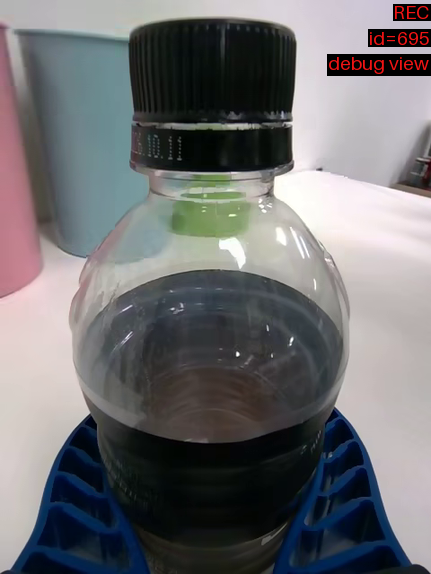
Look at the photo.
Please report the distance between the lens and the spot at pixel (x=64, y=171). The spot at pixel (x=64, y=171) appears at a camera distance of 37.1 cm.
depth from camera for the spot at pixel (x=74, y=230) The depth of the spot at pixel (x=74, y=230) is 40.7 cm.
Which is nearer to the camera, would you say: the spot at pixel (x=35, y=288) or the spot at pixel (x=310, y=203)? For the spot at pixel (x=35, y=288) versus the spot at pixel (x=310, y=203), closer to the camera is the spot at pixel (x=35, y=288).
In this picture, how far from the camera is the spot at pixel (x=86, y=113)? The spot at pixel (x=86, y=113) has a depth from the camera of 33.7 cm.
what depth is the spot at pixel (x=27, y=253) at The distance between the lens and the spot at pixel (x=27, y=253) is 35.5 cm.
